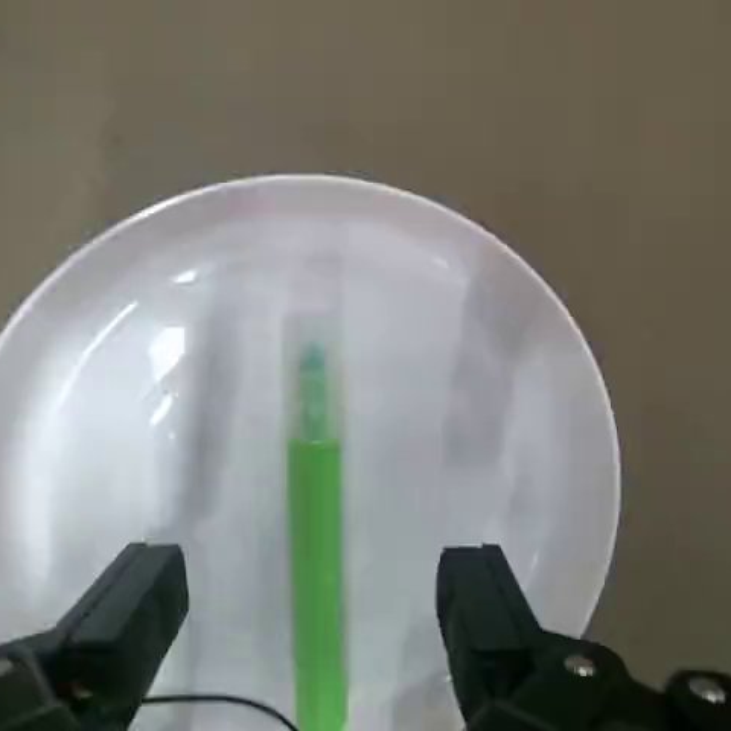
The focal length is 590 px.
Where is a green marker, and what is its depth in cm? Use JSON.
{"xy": [316, 517], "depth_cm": 17.4}
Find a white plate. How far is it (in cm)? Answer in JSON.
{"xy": [44, 413], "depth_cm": 15.5}
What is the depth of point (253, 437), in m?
0.169
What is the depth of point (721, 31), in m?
0.182
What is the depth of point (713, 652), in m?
0.210
